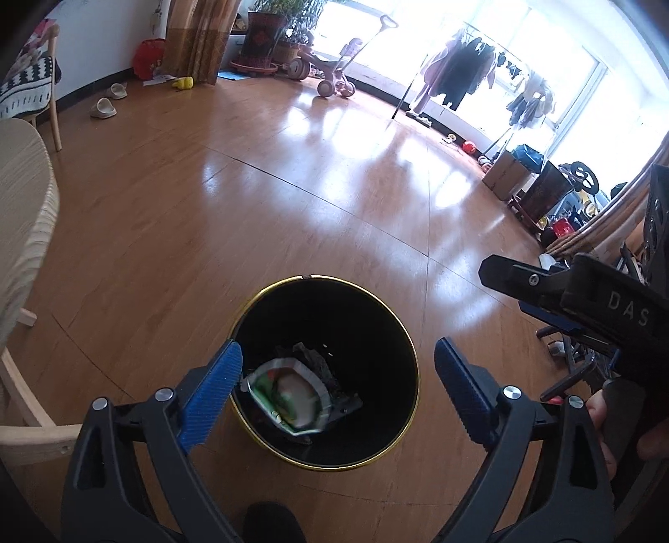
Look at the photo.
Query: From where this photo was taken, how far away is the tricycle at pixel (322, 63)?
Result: Roughly 160.7 cm.
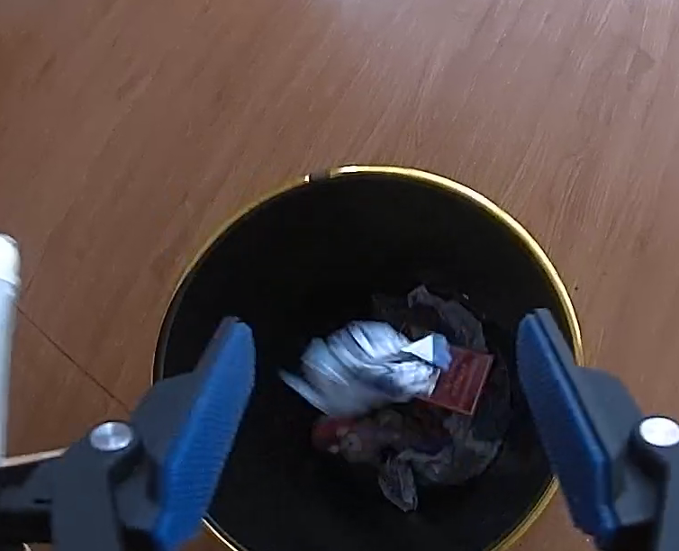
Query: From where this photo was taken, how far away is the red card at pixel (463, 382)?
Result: Roughly 47.0 cm.
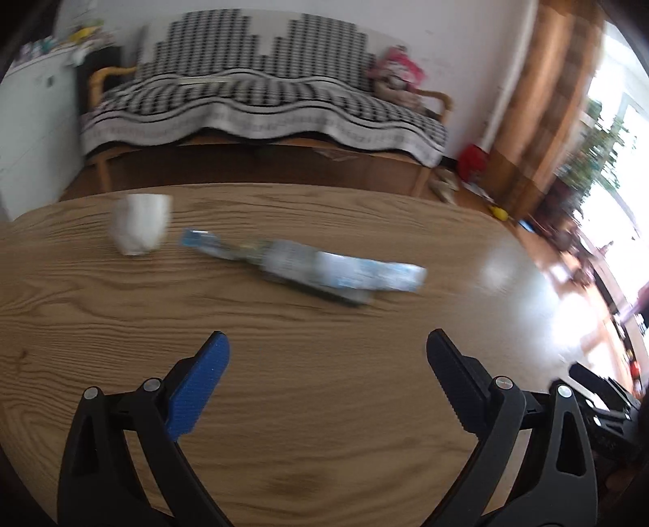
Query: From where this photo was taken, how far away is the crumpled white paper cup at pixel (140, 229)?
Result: Roughly 18.5 cm.
